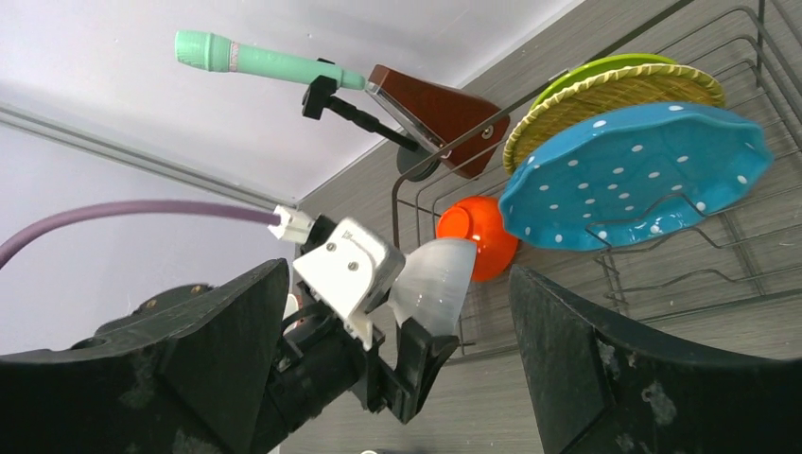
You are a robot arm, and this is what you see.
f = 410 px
Q1. Is the direct distance between the dish rack at pixel (723, 265) and the gripper's fingertips over 20cm? Answer in JSON.
A1. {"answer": true}

Q2. Toward which side of the photo does the lime-green plate at pixel (633, 61) have to be moved to sit in line with the gripper? Answer in JSON.
A2. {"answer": "left"}

Q3. Keeping the orange bowl at pixel (472, 221) where it is, which way must the dish rack at pixel (723, 265) be moved to reach it, right or left? Answer in JSON.
A3. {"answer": "left"}

